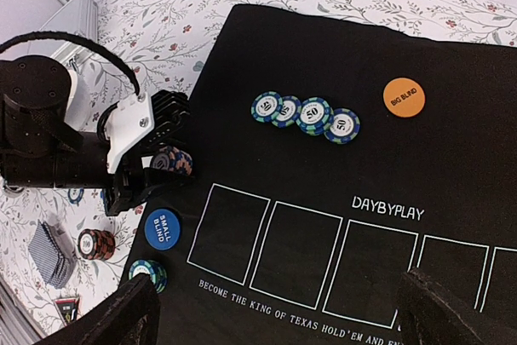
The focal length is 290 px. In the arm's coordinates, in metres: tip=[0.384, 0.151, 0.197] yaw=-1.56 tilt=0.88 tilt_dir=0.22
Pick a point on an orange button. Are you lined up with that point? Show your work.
Orange button: at (404, 96)
Going straight down, the gripper lands at: (323, 271)
Gap right in the picture ~ 0.105 m
Gap up in the picture ~ 0.175 m
Picture right, in the arm's axes = (cos(yaw), sin(yaw)) = (cos(-1.56), sin(-1.56)) = (0.011, -1.000)
Picture up, in the arm's axes = (-sin(yaw), cos(yaw)) = (1.000, 0.011)
Move = gap right * picture right + gap up * picture up = 0.105 * (0.011, -1.000) + 0.175 * (1.000, 0.011) = (0.176, -0.103) m
New position = tip + move = (0.384, 0.151) + (0.176, -0.103) = (0.560, 0.048) m
Length of the move = sqrt(0.176**2 + (-0.103)**2) = 0.204 m
Lined up (within 0.02 m)? 0.204 >= 0.02, so no
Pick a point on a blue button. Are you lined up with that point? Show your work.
Blue button: at (162, 228)
Going straight down, the gripper lands at: (323, 271)
Gap right in the picture ~ -0.182 m
Gap up in the picture ~ 0.046 m
Picture right, in the arm's axes = (cos(yaw), sin(yaw)) = (cos(-1.56), sin(-1.56)) = (0.011, -1.000)
Picture up, in the arm's axes = (-sin(yaw), cos(yaw)) = (1.000, 0.011)
Move = gap right * picture right + gap up * picture up = -0.182 * (0.011, -1.000) + 0.046 * (1.000, 0.011) = (0.044, 0.183) m
New position = tip + move = (0.384, 0.151) + (0.044, 0.183) = (0.428, 0.334) m
Length of the move = sqrt(0.044**2 + 0.183**2) = 0.188 m
Lined up (within 0.02 m)? 0.188 >= 0.02, so no
